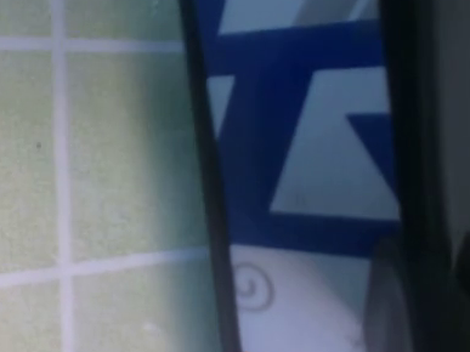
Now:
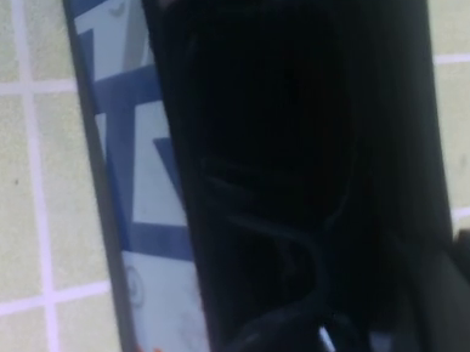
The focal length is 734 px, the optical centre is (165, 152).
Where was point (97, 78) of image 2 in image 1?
moved
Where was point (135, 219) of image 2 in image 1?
moved
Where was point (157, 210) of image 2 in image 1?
moved
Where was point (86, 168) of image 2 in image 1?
[114, 135]
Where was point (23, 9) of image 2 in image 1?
out of view
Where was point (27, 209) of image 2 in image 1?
[49, 175]
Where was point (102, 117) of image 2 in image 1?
moved
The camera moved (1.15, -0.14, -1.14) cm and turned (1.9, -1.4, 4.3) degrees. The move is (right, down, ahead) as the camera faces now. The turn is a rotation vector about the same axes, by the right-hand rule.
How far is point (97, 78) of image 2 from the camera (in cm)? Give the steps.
Match in image 1: it moved, so can't triangulate
Estimated depth ~ 17.2 cm
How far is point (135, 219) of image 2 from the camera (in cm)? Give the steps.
Match in image 1: it moved, so can't triangulate
Estimated depth ~ 16.8 cm
